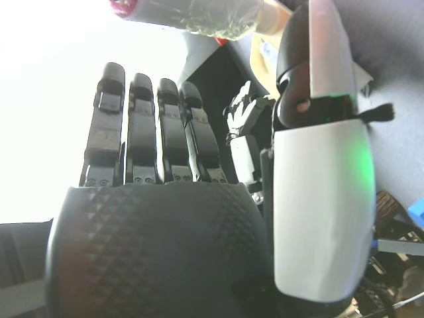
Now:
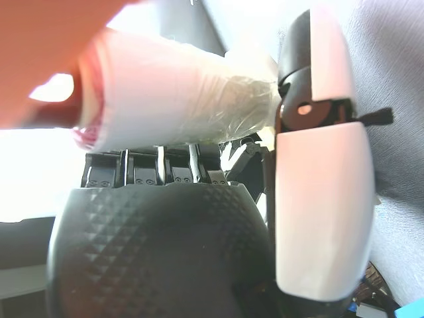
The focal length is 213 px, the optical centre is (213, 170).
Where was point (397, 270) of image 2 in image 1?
[409, 178]
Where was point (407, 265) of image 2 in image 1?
[415, 163]
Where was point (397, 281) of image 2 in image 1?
[411, 193]
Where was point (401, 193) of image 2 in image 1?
[390, 74]
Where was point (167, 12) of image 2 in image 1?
out of view
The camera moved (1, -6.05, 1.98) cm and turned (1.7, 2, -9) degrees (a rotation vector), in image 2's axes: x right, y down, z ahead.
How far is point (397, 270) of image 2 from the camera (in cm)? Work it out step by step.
In image 1: (409, 178)
Lens distortion: too large to triangulate
Estimated depth ≈ 22.2 cm
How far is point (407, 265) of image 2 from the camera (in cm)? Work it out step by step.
In image 1: (415, 163)
Lens distortion: too large to triangulate
Estimated depth ≈ 18.8 cm
